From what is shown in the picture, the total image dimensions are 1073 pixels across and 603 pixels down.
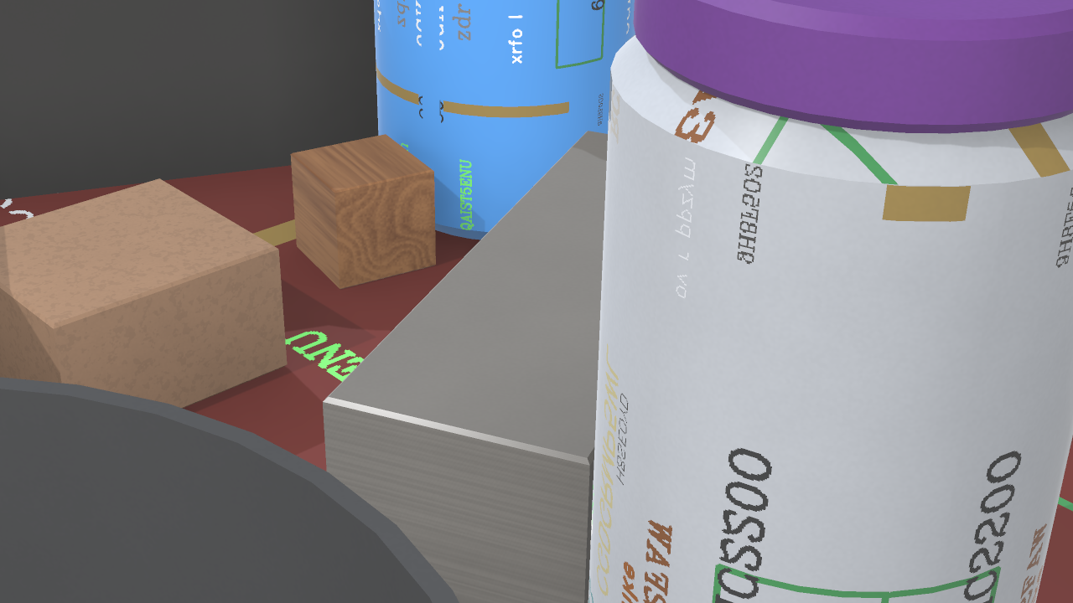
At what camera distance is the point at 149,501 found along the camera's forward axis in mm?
222

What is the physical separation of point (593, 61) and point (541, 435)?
0.195 metres

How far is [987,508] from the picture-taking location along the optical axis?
0.221 meters

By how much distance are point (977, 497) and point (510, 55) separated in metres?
0.253

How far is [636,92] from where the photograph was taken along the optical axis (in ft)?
0.707

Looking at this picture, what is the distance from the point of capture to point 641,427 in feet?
0.760

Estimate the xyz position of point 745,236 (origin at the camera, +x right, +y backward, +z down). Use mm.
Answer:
(28, -203, -9)

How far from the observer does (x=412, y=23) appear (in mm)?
447

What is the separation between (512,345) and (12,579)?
11.3 cm

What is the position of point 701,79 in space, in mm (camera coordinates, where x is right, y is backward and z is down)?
(22, -203, -29)

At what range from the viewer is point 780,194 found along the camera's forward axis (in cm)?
19.8

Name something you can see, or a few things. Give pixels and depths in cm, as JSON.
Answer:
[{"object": "box", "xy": [140, 297], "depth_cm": 36.7}]

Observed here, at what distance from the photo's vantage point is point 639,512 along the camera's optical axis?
238 millimetres

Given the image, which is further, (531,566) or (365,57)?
(365,57)

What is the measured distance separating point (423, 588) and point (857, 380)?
6.6 centimetres

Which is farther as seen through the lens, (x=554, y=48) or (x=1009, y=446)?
(x=554, y=48)

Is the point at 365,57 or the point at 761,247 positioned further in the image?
the point at 365,57

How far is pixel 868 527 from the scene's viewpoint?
0.218 metres
